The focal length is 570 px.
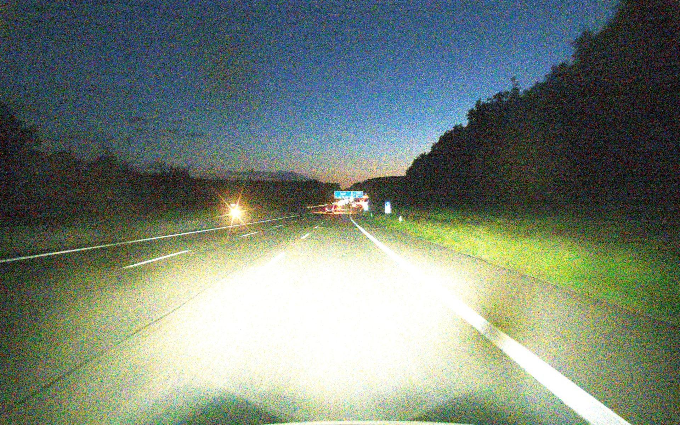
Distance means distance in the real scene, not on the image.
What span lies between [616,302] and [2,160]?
87.9 metres

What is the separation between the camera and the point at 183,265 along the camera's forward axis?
52.2 feet

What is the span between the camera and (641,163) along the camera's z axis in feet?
77.6

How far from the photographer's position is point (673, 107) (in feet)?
101

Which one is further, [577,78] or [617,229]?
[577,78]

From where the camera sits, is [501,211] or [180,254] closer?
[180,254]

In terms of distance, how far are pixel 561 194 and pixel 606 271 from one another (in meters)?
15.6

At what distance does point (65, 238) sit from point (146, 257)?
211 inches

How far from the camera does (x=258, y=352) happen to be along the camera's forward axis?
6297mm

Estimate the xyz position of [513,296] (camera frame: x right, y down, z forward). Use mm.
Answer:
(3165, 1583, 10799)

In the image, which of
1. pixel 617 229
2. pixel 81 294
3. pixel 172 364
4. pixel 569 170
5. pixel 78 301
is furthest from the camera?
pixel 569 170

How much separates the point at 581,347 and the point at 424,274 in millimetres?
7922

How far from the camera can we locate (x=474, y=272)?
49.7 feet

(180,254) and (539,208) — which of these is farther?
(539,208)

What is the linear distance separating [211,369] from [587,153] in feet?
99.2

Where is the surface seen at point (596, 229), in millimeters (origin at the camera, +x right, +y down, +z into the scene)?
(8554, 655, 19516)

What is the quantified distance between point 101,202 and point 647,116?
228 ft

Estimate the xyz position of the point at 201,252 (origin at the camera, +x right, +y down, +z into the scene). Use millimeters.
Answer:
(-5202, 1501, 20618)

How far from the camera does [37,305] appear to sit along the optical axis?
9016 millimetres

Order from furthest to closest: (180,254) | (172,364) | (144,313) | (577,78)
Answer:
(577,78) → (180,254) → (144,313) → (172,364)

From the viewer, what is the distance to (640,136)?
27541 millimetres

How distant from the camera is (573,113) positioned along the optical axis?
45.5 m

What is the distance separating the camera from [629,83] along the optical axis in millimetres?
28903
